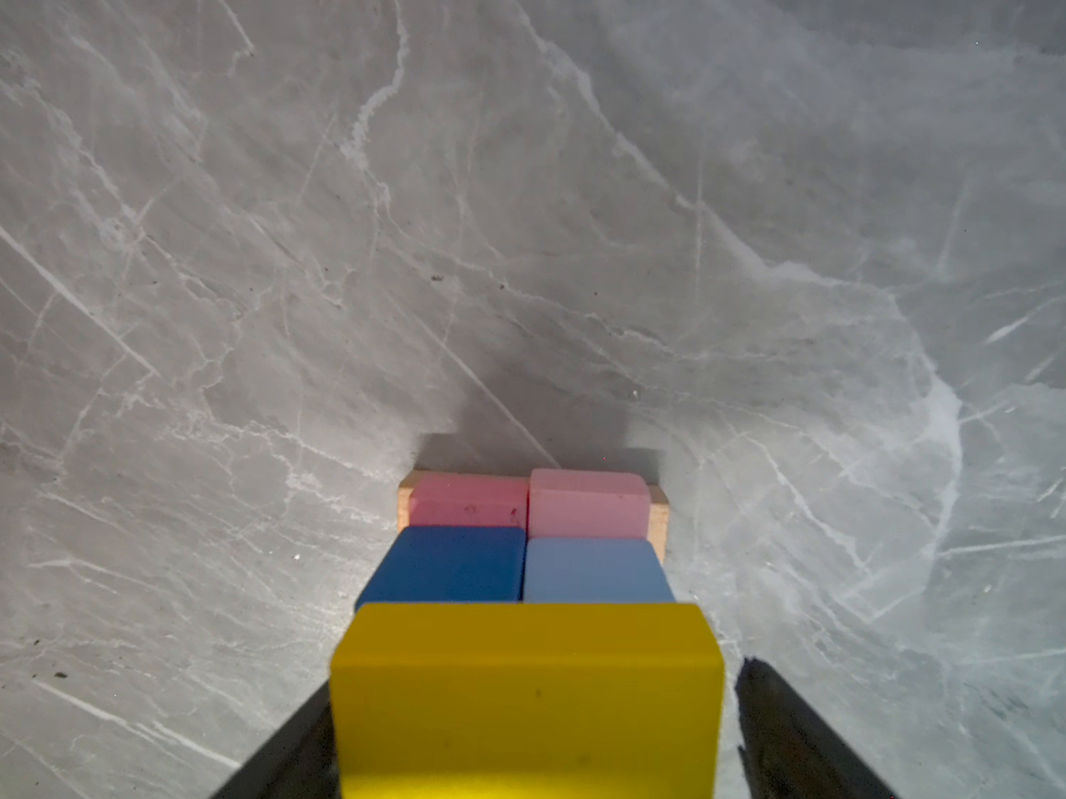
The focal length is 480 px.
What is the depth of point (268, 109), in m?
0.12
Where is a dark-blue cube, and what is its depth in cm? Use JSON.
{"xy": [444, 565], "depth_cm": 10.0}
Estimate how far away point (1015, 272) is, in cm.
13.2
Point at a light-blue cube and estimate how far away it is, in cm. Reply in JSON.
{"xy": [592, 580], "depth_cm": 9.9}
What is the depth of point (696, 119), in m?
0.12
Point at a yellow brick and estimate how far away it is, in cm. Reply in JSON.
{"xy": [528, 710], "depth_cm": 7.3}
